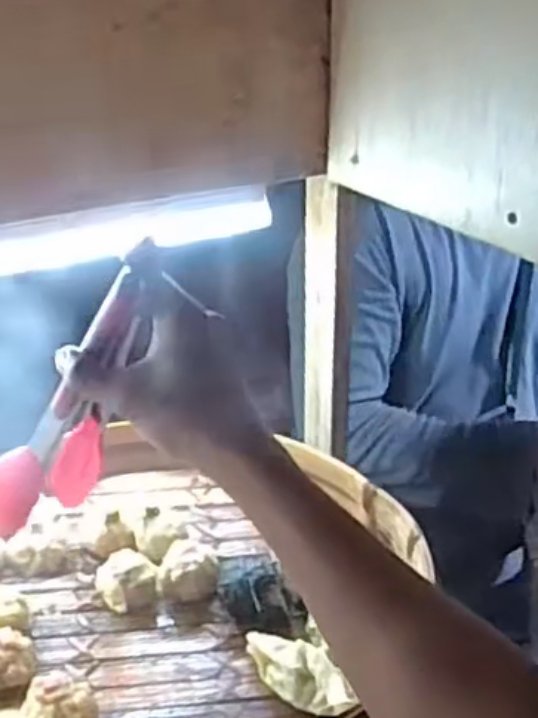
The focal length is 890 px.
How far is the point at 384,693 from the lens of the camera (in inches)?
16.45

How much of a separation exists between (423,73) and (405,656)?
16.52 inches

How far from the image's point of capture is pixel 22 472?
60.8cm

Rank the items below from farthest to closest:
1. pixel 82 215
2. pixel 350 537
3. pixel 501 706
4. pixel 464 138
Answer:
pixel 82 215 → pixel 464 138 → pixel 350 537 → pixel 501 706

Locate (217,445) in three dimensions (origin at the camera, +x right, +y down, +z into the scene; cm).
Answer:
(-2.9, 4.9, 49.5)

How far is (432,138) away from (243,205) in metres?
0.172

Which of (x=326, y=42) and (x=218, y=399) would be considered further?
(x=326, y=42)

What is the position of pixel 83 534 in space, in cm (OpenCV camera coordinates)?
(-14.6, 13.9, 69.4)

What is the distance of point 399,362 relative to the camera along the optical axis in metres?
1.133

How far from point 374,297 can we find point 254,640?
1.870 ft

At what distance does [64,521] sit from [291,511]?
29.4 cm

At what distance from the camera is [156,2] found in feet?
2.267

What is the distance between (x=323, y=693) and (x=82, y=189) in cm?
41.1

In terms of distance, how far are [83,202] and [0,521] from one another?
9.79 inches

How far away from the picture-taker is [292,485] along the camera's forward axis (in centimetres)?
47.7

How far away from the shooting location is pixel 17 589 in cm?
64.6

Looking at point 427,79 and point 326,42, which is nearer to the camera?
point 427,79

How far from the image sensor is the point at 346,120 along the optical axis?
0.745 m

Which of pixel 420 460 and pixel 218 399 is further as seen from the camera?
pixel 420 460

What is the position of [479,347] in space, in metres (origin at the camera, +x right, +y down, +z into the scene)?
(0.279, -0.013, 1.188)

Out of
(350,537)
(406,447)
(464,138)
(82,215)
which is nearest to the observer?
(350,537)

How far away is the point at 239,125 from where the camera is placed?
28.96 inches

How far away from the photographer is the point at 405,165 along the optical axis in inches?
27.29
